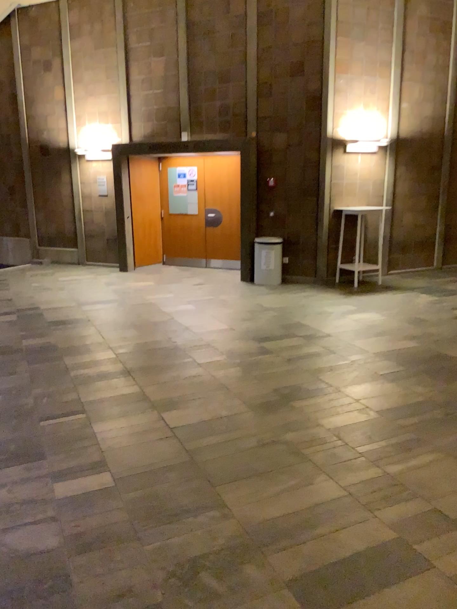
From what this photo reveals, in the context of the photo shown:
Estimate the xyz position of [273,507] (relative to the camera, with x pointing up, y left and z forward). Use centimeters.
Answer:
(-102, -22, 246)

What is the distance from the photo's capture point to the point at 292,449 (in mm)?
2996

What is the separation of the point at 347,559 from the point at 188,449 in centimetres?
118

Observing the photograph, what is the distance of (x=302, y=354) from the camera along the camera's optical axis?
4633mm

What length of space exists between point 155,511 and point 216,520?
12.1 inches

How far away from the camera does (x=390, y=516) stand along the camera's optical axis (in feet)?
7.79

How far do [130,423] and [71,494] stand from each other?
807mm

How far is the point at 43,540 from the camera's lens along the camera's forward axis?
224cm

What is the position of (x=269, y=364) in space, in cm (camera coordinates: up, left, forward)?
(-58, -36, 442)

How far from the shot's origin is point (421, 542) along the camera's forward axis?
220cm

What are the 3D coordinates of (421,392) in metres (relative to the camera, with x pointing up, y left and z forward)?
(-0.71, -1.45, 3.79)

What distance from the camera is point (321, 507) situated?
2.45 metres

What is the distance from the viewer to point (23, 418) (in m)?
3.42

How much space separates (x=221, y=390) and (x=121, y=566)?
190 cm

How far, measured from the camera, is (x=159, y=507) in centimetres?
247

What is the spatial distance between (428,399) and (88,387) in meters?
2.55

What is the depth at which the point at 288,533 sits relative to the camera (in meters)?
2.27
